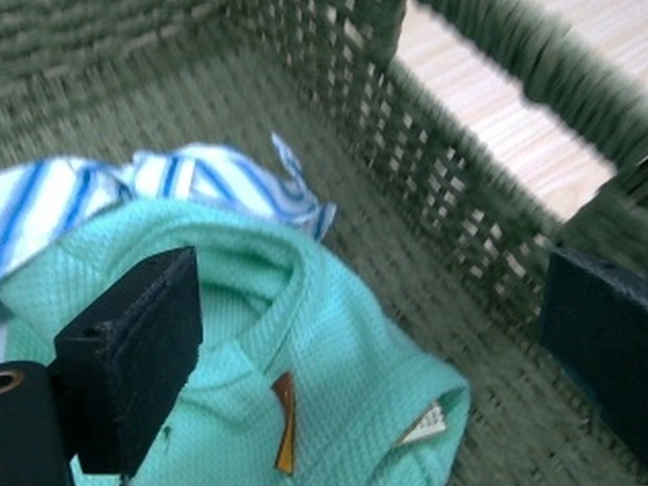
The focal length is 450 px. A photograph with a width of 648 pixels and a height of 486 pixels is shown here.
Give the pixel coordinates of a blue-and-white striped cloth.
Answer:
(23, 216)

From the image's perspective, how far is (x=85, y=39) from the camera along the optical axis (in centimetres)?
24.0

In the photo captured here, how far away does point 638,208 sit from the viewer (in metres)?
0.099

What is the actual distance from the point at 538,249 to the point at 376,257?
0.242 feet

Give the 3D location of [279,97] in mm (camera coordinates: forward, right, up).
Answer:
(240, -24, 78)

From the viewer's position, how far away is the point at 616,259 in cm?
11.2

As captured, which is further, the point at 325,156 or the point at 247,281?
the point at 325,156

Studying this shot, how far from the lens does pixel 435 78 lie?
257 millimetres

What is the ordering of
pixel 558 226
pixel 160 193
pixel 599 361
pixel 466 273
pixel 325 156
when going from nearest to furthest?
pixel 599 361 < pixel 558 226 < pixel 160 193 < pixel 466 273 < pixel 325 156

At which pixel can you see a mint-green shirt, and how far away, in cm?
[308,337], 15.4 cm

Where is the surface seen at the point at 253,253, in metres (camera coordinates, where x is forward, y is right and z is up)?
(0.164, -0.026, -0.004)

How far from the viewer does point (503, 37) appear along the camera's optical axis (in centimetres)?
10.6

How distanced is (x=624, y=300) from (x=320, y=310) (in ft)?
0.330

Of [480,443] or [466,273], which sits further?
[466,273]

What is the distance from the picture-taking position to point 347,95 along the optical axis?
0.196 m

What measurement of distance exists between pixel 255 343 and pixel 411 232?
0.287 feet

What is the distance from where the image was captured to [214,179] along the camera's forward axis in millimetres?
171

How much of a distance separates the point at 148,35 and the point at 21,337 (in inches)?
7.03

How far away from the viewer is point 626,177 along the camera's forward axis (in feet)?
0.321
